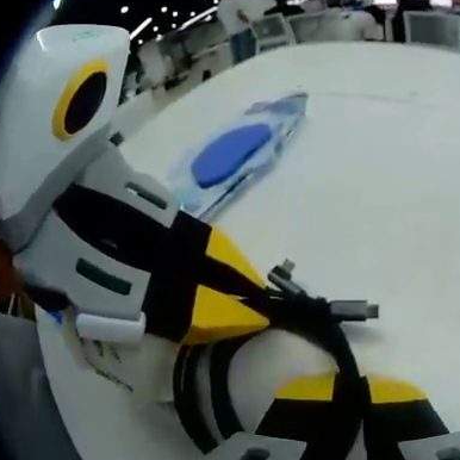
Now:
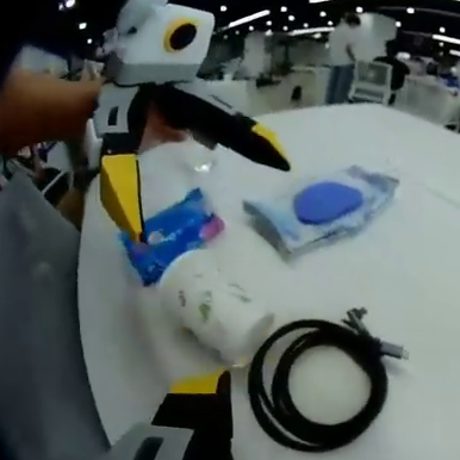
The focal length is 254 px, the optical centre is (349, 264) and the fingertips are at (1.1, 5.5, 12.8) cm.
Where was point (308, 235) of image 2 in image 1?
[210, 198]
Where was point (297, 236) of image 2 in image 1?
[198, 206]
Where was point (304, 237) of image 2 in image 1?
[206, 203]
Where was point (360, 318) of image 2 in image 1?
[287, 278]
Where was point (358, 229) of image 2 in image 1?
[269, 164]
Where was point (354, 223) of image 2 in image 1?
[263, 160]
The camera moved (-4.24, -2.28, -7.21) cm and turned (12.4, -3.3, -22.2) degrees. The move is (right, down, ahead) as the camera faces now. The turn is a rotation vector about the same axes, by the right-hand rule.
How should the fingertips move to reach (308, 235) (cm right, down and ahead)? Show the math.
In image 1: (210, 198)
Lens distortion: too large to triangulate
Depth by eye ~ 28.8 cm
Right of the camera ~ -4.8 cm
Down from the camera ~ -3.4 cm
From the fingertips = (right, down, depth) - fingertips = (-4.8, -3.4, 28.8) - (1.1, 5.5, 12.8) = (-5.9, -8.9, 16.0) cm
Would closing now pinch that exact spot? no
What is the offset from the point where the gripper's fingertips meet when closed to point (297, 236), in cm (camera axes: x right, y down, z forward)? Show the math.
In image 1: (198, 206)
Lens distortion: too large to triangulate
Depth by eye ~ 28.1 cm
Right of the camera ~ -5.9 cm
Down from the camera ~ -3.2 cm
From the fingertips = (right, down, depth) - fingertips = (-5.9, -3.2, 28.1) - (1.1, 5.5, 12.8) = (-7.0, -8.7, 15.3) cm
Would closing now pinch that exact spot? no
